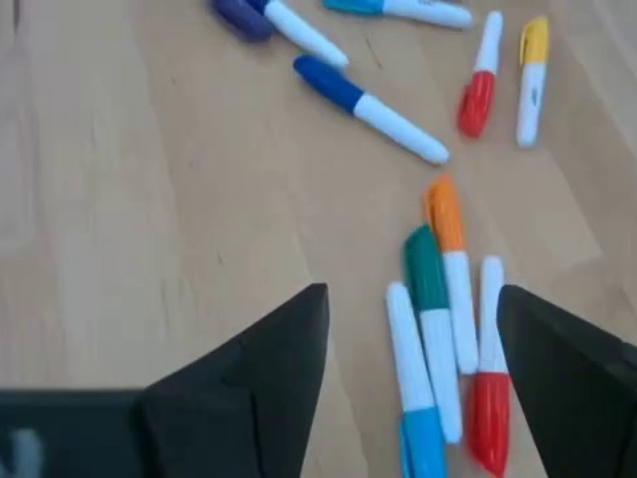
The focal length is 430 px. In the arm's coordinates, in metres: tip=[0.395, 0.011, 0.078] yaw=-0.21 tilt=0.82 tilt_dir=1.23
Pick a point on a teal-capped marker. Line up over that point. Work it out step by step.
Teal-capped marker: at (425, 319)
Going straight down, the gripper lands at: (373, 361)
Error right in the image ≈ 0.019 m
Error up in the image ≈ 0.015 m
Image right, in the arm's axes = (cos(yaw), sin(yaw)) = (cos(-0.21), sin(-0.21)) = (0.978, -0.208)
Image up, in the arm's axes = (-sin(yaw), cos(yaw)) = (0.208, 0.978)
Move = error right * image right + error up * image up = 0.019 * (0.978, -0.208) + 0.015 * (0.208, 0.978) = (0.022, 0.011) m
Target = tip + move = (0.395, 0.011) + (0.022, 0.011) = (0.417, 0.022) m
Distance to move = sqrt(0.022^2 + 0.011^2) = 0.025 m
Lined up before moving (within 0.02 m)? 0.025 >= 0.02, so no
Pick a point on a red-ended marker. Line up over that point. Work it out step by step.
Red-ended marker: at (487, 379)
Going straight down, the gripper lands at: (373, 361)
Error right in the image ≈ 0.044 m
Error up in the image ≈ -0.007 m
Image right, in the arm's axes = (cos(yaw), sin(yaw)) = (cos(-0.21), sin(-0.21)) = (0.978, -0.208)
Image up, in the arm's axes = (-sin(yaw), cos(yaw)) = (0.208, 0.978)
Move = error right * image right + error up * image up = 0.044 * (0.978, -0.208) + (-0.007) * (0.208, 0.978) = (0.042, -0.016) m
Target = tip + move = (0.395, 0.011) + (0.042, -0.016) = (0.437, -0.005) m
Distance to move = sqrt(0.042^2 + (-0.016)^2) = 0.045 m
Lined up before moving (within 0.02 m)? 0.045 >= 0.02, so no
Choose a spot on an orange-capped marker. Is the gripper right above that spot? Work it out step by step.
Orange-capped marker: at (449, 266)
Going straight down, the gripper lands at: (373, 361)
Error right in the image ≈ 0.030 m
Error up in the image ≈ 0.039 m
Image right, in the arm's axes = (cos(yaw), sin(yaw)) = (cos(-0.21), sin(-0.21)) = (0.978, -0.208)
Image up, in the arm's axes = (-sin(yaw), cos(yaw)) = (0.208, 0.978)
Move = error right * image right + error up * image up = 0.030 * (0.978, -0.208) + 0.039 * (0.208, 0.978) = (0.037, 0.032) m
Target = tip + move = (0.395, 0.011) + (0.037, 0.032) = (0.432, 0.043) m
Distance to move = sqrt(0.037^2 + 0.032^2) = 0.049 m
Lined up (within 0.02 m)? 0.049 >= 0.02, so no
